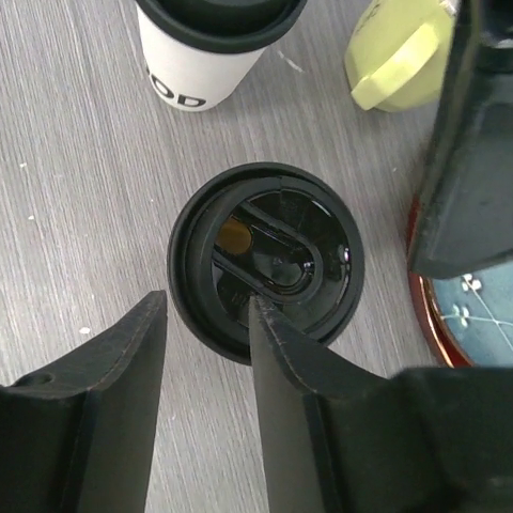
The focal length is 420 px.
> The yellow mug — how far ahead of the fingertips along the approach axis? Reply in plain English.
The yellow mug lies ahead of the gripper tips, along the gripper axis, by 13.2 cm.
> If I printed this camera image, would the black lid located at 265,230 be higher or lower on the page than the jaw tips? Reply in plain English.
The black lid located at 265,230 is higher in the camera image.
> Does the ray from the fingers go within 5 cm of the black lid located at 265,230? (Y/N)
Y
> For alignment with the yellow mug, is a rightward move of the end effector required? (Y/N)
Y
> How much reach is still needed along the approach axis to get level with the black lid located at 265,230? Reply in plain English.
Projected onto the approach axis, the distance from the fingertips to the black lid located at 265,230 comes to 3.6 cm.
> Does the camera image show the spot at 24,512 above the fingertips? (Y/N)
N.
